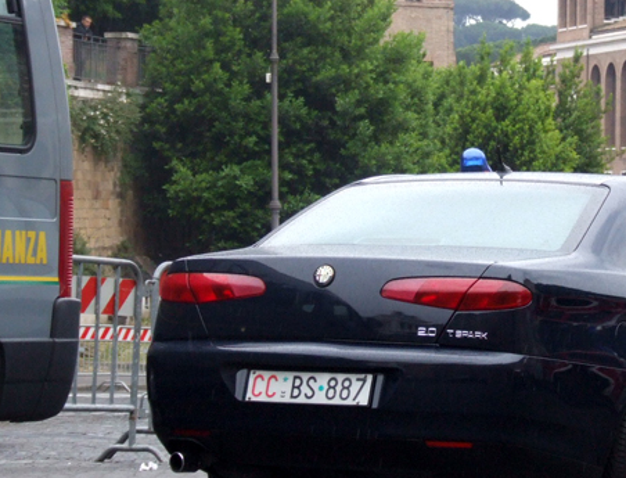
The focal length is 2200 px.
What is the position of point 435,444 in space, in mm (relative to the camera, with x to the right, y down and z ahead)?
(454, 761, 8155)

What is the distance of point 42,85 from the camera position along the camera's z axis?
10423 mm

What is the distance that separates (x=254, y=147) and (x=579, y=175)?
53548 millimetres

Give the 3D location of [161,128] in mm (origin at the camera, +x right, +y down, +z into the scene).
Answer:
(-4144, -3037, 60675)

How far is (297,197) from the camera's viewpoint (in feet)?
209

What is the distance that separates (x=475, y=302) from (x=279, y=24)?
187 feet

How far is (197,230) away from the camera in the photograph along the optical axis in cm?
6247

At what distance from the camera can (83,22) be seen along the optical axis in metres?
57.8

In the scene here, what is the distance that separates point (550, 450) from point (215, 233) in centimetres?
5399

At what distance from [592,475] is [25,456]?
692cm

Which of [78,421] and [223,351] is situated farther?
[78,421]

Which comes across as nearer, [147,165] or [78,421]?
[78,421]

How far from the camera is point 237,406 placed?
857cm

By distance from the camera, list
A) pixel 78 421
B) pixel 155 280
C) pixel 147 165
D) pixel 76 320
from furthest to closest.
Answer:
pixel 147 165, pixel 78 421, pixel 155 280, pixel 76 320

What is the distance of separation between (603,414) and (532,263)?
0.64m

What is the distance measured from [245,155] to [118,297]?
47123 mm

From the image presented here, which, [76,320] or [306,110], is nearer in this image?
[76,320]

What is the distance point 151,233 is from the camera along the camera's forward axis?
61.2 m

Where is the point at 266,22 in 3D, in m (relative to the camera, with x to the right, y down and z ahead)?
(-1.35, -6.29, 64.23)

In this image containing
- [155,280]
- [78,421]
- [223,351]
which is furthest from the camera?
[78,421]

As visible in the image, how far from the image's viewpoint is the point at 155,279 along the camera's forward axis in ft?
49.0

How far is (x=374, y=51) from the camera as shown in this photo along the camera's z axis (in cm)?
6379

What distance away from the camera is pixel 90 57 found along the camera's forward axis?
177 feet
